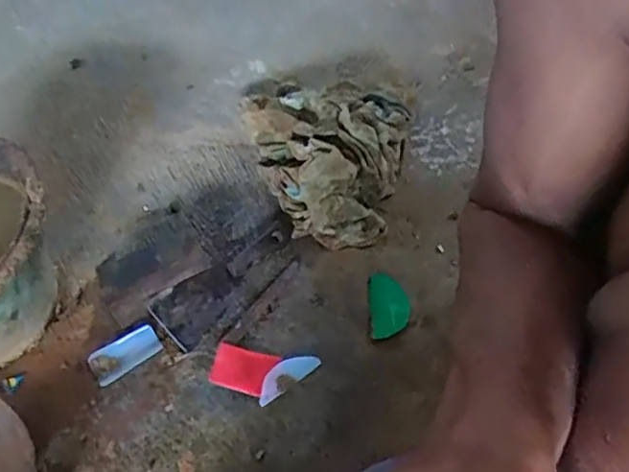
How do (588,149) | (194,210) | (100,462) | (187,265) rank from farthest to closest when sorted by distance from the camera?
(194,210) → (187,265) → (100,462) → (588,149)

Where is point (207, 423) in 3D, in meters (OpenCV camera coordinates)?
(-0.108, 0.189, 0.593)

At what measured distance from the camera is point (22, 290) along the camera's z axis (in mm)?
581

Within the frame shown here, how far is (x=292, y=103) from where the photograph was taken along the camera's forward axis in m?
0.765

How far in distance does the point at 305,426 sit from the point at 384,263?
0.712ft

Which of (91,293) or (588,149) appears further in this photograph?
(91,293)

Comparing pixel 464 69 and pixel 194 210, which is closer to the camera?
pixel 194 210

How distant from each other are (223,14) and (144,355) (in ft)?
1.835

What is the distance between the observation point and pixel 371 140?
0.717m

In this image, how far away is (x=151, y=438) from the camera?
590 millimetres

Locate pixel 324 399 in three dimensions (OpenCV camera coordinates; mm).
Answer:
(10, 168, 605)

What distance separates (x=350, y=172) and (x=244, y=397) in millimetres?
285

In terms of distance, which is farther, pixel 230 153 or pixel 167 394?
pixel 230 153

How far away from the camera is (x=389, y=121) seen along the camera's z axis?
76.2cm

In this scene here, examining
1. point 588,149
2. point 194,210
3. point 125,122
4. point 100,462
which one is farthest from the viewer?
point 125,122

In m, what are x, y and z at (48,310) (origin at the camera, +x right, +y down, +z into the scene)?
(-0.297, 0.083, 0.652)

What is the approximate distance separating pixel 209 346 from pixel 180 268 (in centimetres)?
9.6

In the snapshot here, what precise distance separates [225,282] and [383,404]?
0.736 feet

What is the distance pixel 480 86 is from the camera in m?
0.880

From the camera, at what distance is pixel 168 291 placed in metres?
0.656

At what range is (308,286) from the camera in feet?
2.252

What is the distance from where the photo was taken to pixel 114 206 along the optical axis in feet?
2.537

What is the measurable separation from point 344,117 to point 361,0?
63.6 cm
